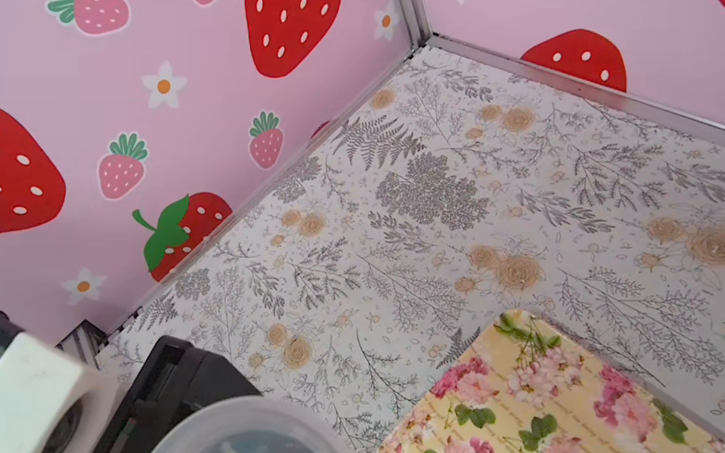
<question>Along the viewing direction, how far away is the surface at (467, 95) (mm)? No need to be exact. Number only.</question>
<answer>772</answer>
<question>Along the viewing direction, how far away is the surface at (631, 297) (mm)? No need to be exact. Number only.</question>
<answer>532</answer>
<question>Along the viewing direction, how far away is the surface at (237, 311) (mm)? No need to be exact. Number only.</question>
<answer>675</answer>
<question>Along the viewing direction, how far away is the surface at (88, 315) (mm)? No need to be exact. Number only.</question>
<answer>753</answer>
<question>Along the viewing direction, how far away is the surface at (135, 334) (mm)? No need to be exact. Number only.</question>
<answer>710</answer>
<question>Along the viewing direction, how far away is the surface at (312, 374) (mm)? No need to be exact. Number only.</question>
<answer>587</answer>
